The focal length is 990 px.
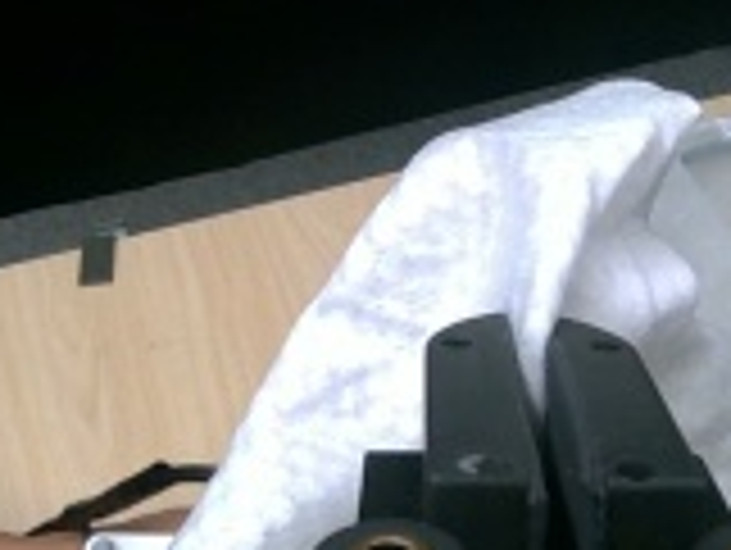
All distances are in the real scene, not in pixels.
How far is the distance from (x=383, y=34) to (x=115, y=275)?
840 millimetres

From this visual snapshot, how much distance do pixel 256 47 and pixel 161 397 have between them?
86.0 cm

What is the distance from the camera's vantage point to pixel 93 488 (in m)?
0.520

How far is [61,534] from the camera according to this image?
41.8 cm

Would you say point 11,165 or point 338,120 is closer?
point 11,165

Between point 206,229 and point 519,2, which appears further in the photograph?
point 519,2

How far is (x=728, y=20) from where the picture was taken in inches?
61.09

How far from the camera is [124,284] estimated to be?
62.5 cm

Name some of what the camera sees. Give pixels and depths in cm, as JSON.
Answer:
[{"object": "towel", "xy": [460, 256], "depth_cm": 12.5}]

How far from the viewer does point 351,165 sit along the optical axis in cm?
150.4

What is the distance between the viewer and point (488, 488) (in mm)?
74

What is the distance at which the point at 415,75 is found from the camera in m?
1.448

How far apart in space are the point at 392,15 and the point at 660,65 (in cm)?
50.9

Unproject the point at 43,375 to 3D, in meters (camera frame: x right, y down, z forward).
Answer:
(-0.184, 0.058, 0.575)

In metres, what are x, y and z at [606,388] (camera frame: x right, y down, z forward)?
(0.022, 0.010, 0.088)

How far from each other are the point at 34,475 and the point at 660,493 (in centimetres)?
50.4

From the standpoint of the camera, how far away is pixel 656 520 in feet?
0.238
